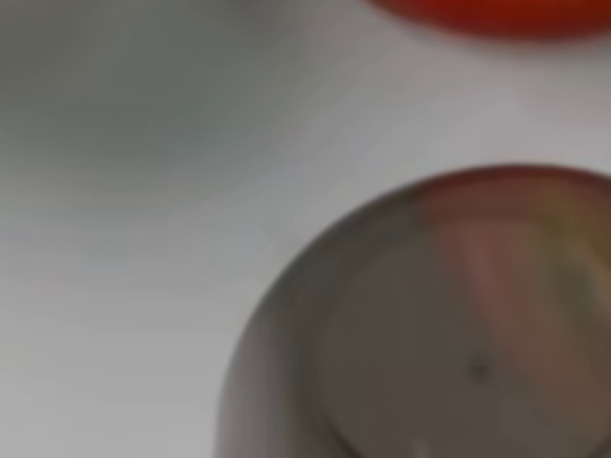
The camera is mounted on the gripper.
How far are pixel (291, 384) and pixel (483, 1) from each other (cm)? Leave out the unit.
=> 10.2
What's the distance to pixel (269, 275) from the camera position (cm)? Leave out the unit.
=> 24.8
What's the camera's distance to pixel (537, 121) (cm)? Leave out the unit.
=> 24.1
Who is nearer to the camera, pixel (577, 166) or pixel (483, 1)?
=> pixel (483, 1)
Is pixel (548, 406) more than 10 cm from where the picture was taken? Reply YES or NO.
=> YES
